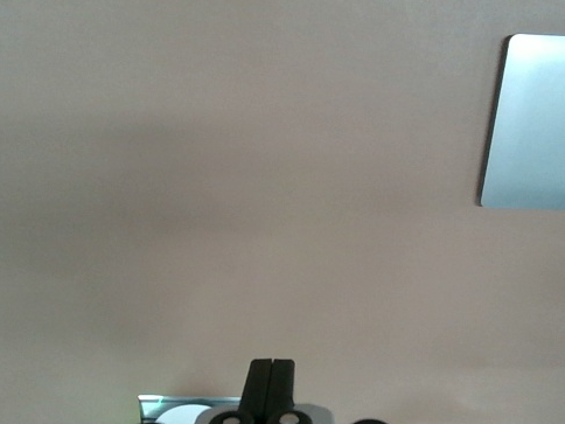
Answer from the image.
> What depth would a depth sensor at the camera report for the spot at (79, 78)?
It's about 538mm away.
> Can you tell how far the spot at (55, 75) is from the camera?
The spot at (55, 75) sits about 537mm away.
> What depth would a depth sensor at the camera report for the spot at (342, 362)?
674mm, roughly.
